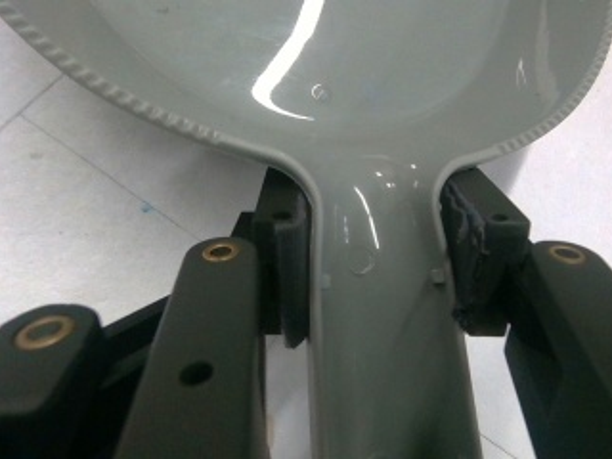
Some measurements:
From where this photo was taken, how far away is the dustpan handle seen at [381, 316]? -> Depth: 8.3 cm.
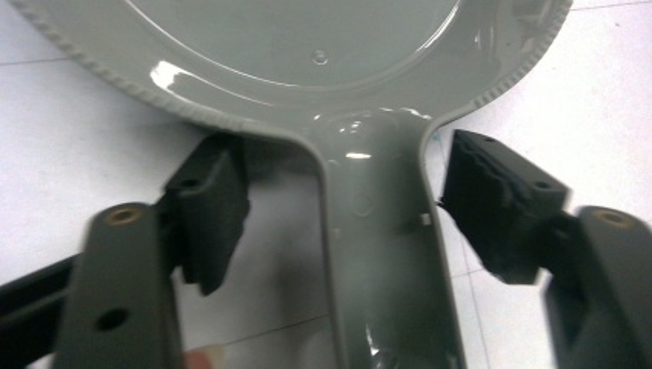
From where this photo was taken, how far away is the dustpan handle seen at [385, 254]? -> Depth: 8.6 cm.
